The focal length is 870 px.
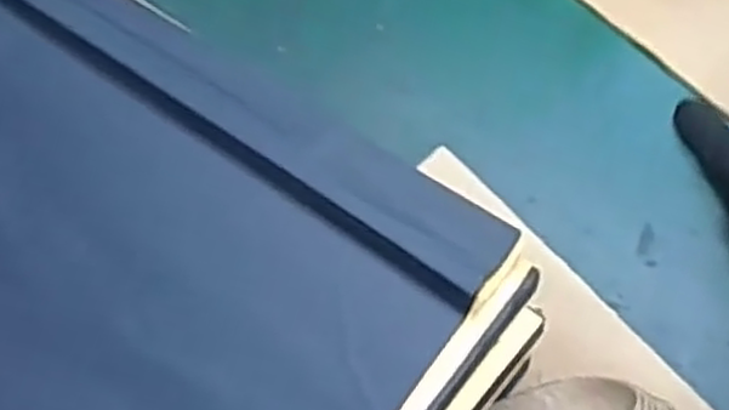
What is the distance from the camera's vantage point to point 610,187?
0.478m

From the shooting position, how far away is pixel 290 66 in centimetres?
51.8

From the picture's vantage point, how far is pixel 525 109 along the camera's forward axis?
50.1cm

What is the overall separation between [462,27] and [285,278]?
272 mm

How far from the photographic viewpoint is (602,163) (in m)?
0.485

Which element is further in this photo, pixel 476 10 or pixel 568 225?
pixel 476 10

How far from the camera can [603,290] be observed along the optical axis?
17.81 inches

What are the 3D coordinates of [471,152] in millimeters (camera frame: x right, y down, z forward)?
(62, -30, 496)

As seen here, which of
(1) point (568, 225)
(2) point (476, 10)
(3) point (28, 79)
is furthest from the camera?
(2) point (476, 10)

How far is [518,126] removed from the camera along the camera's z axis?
500 mm

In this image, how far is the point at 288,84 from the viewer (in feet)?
1.683

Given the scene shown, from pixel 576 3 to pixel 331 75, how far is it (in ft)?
0.490

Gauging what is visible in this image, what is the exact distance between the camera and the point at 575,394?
0.381 m

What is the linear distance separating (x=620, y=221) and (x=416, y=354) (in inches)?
8.99

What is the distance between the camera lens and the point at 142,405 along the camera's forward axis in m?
0.295

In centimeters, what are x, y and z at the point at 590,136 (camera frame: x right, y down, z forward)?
(13.0, -4.0, 49.1)

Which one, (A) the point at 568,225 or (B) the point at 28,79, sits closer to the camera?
(B) the point at 28,79

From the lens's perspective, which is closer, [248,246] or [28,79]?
[248,246]

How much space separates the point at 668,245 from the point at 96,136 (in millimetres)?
290

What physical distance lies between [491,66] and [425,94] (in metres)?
0.042

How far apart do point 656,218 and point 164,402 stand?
0.286 meters

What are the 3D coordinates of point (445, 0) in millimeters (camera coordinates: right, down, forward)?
(50, -120, 526)

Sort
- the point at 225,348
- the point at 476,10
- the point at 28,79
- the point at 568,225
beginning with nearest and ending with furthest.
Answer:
the point at 225,348, the point at 28,79, the point at 568,225, the point at 476,10
